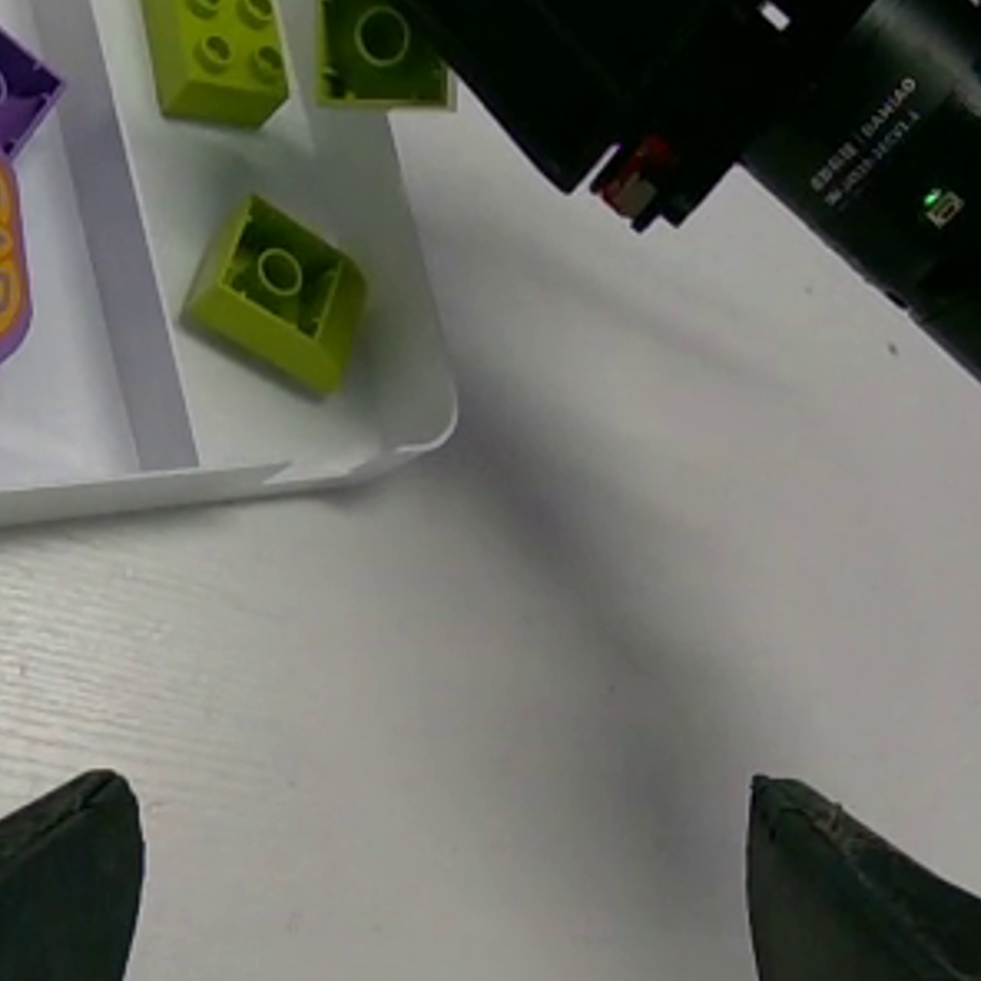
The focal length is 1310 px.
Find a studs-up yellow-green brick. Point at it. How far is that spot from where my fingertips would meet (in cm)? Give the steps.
Where the fingertips would meet: at (438, 805), depth ≈ 14.9 cm
Studs-up yellow-green brick: at (213, 31), depth ≈ 35.5 cm
Forward = object depth − fingertip depth = 35.5 − 14.9 = 20.6 cm
Right of the fingertips ≈ -6.9 cm
Down from the fingertips ≈ -18.9 cm
Distance = √(forward² + right² + down²) = √(20.6² + (-6.9)² + (-18.9)²) = 28.8 cm
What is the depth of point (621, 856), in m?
0.422
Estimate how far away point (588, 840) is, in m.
0.415
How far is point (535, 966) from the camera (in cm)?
39.4
